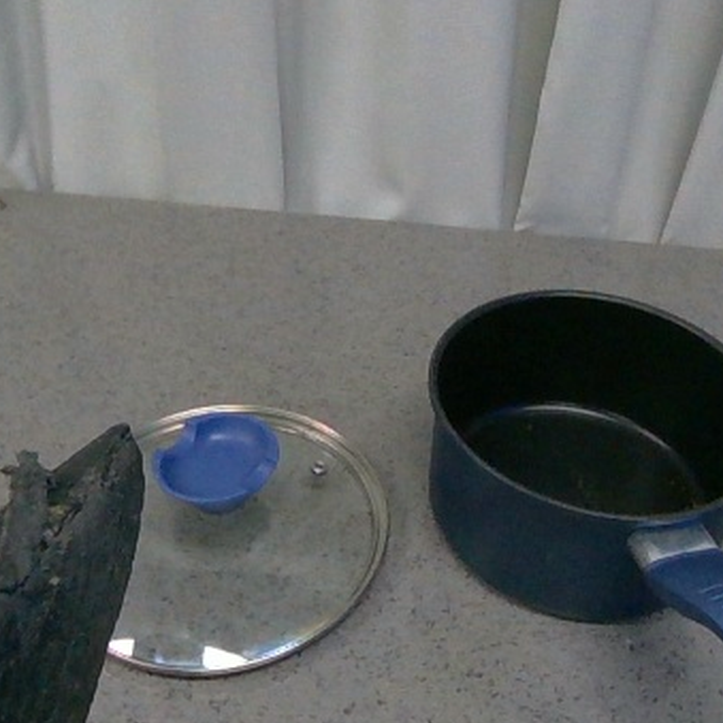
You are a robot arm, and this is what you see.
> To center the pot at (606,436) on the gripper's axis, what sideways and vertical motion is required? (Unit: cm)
right: 10.7, down: 25.9
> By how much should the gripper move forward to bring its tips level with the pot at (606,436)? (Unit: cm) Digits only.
32.4
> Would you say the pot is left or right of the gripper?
right
